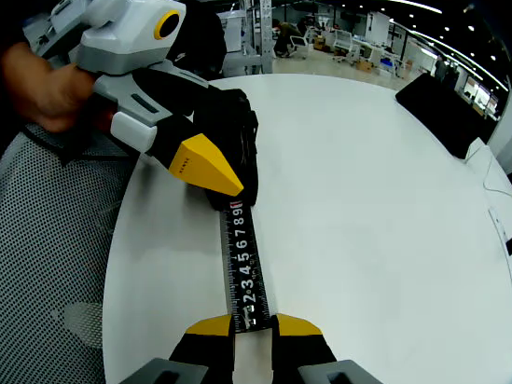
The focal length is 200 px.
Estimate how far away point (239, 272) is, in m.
0.119
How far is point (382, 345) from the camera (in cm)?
10.6
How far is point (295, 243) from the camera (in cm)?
15.7
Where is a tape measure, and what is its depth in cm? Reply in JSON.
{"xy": [250, 313], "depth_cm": 10.5}
